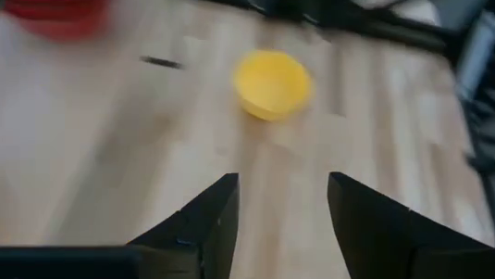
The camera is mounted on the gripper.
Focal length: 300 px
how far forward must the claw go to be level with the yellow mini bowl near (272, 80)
16.4 in in the pointing direction.

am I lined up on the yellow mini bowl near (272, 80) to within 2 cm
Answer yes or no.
No.

